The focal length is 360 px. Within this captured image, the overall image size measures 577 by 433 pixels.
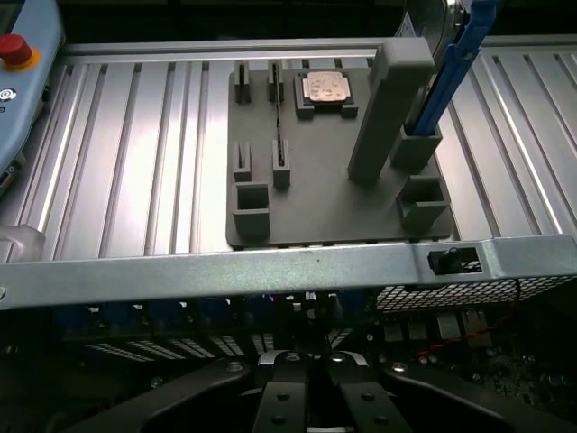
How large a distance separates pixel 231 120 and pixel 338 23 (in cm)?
129.1

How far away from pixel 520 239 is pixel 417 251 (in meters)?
0.042

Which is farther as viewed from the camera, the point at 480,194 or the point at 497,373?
the point at 480,194

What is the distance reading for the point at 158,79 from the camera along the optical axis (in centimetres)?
40.9

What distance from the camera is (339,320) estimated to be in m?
0.163

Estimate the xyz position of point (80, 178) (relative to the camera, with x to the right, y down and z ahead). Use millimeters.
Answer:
(-202, -42, 343)

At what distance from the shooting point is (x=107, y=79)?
40.5cm

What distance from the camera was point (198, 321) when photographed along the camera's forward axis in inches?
6.27

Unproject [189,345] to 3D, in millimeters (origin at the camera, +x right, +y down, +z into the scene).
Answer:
(-53, 68, 193)

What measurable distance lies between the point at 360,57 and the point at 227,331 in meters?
0.392

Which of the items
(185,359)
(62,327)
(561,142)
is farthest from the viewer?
(561,142)

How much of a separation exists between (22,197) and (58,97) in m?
0.128

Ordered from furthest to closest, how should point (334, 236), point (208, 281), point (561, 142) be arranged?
point (561, 142) > point (334, 236) > point (208, 281)

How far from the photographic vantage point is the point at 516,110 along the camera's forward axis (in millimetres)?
404

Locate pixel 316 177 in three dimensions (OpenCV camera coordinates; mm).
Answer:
(29, -43, 349)

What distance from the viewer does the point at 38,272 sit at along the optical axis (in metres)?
0.126

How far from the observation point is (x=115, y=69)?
0.414m

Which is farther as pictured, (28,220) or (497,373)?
(28,220)

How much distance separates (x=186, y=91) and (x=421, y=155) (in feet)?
0.874

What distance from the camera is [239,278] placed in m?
0.128

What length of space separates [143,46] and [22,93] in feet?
0.513

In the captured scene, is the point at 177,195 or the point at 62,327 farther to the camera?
the point at 177,195

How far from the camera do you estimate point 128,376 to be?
0.239 meters
